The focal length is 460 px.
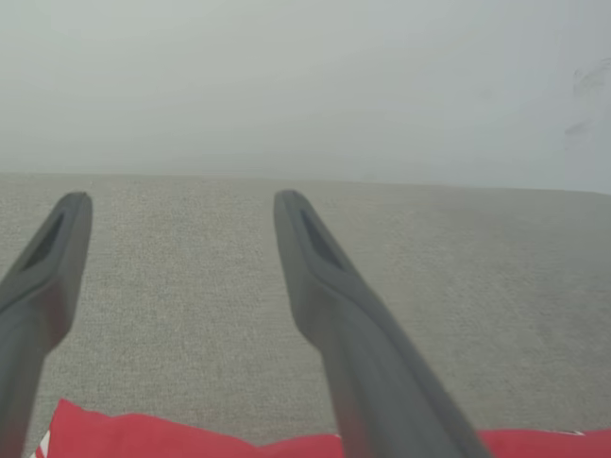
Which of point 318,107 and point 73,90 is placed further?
point 318,107

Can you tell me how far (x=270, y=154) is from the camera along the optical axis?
2.354 ft

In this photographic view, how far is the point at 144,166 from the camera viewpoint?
26.14 inches

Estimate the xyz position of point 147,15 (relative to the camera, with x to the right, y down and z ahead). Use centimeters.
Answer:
(-19.7, -27.4, 54.3)

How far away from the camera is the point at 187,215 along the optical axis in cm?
42.2

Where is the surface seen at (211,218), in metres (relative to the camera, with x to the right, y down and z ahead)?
(-0.086, -0.009, 0.424)

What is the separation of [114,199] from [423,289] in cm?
28.2

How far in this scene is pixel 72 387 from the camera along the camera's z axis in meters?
0.257

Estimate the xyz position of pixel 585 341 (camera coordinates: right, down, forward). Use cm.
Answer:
(20.3, 8.1, 40.3)

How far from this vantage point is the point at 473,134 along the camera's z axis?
0.816 meters

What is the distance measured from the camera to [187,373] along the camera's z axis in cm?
28.5

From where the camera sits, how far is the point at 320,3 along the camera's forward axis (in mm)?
609

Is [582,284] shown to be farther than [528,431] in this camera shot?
Yes

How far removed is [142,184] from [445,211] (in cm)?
32.0

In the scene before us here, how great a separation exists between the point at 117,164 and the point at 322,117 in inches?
12.50

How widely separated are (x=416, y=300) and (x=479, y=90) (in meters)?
0.499

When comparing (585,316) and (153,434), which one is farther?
(585,316)

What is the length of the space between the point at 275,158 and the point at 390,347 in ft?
2.183

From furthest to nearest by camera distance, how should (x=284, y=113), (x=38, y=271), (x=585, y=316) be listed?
(x=284, y=113) > (x=585, y=316) > (x=38, y=271)

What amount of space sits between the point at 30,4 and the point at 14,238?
1.112 feet

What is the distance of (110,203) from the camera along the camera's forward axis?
0.413m

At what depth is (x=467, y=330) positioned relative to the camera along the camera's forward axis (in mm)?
379

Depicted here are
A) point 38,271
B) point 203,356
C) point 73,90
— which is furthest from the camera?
point 73,90
